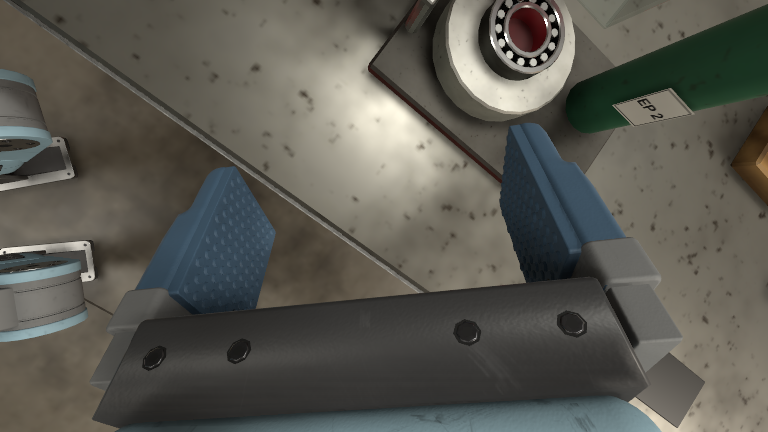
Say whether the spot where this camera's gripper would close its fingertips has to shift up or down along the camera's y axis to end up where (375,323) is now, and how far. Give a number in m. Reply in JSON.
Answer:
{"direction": "down", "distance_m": 0.032}

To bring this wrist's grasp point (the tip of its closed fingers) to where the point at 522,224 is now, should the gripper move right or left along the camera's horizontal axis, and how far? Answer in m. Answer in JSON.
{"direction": "right", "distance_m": 0.048}

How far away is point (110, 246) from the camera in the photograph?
3.474 feet

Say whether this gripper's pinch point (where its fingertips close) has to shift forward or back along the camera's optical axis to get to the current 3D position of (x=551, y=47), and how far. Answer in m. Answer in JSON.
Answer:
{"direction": "forward", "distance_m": 0.161}

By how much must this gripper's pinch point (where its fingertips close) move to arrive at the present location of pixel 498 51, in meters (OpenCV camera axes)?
(0.097, -0.123, 0.148)

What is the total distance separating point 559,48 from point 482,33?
0.068 m

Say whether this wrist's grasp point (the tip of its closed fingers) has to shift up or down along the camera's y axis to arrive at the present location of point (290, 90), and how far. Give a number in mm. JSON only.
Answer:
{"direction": "up", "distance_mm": 103}

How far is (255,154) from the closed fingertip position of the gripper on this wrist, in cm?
21.6

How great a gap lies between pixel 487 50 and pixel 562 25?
69 mm

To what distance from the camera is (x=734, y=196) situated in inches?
17.19

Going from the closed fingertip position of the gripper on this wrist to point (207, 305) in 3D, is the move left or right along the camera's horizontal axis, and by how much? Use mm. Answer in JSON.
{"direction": "left", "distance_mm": 47}

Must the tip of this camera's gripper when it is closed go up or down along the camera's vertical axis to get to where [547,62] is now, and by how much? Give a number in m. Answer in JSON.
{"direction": "up", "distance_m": 0.119}

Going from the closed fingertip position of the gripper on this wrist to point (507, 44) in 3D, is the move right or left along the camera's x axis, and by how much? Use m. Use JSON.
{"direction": "right", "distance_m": 0.105}

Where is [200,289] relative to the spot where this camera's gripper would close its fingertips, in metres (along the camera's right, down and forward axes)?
(-0.048, 0.032, -0.035)

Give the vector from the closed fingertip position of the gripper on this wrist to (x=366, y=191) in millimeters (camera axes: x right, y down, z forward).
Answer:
(-14, -12, 202)

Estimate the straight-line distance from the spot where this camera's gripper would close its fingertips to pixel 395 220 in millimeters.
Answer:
212

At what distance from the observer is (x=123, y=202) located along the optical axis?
1.059m

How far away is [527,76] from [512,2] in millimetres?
60

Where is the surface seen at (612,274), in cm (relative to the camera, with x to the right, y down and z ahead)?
(4.6, 1.2, 6.9)

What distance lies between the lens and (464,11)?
29.1 cm
